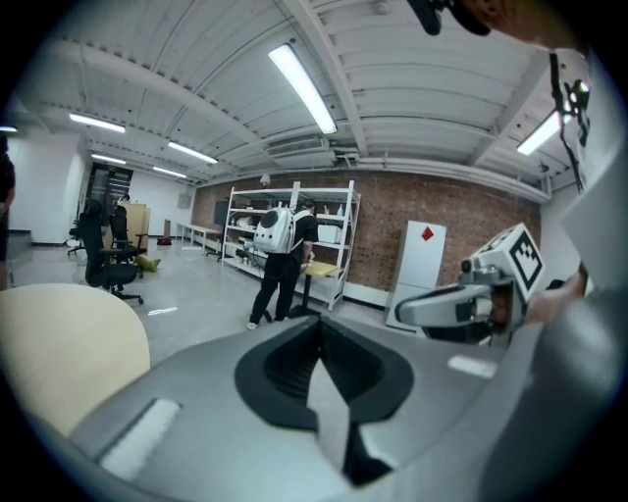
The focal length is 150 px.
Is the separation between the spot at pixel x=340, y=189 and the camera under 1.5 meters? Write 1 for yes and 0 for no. 0
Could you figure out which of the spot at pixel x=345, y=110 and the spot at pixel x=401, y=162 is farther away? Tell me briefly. The spot at pixel x=401, y=162 lies farther out.
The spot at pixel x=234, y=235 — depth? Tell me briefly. The camera is 3.63 meters from the spot at pixel x=234, y=235.
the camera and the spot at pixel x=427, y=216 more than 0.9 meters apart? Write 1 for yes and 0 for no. 1
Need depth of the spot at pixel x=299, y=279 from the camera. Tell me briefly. Roughly 2.77 meters.
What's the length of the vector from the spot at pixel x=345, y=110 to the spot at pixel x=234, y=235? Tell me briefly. 3.66 meters or so.
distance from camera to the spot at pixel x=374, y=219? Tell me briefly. 2.39 meters or so.
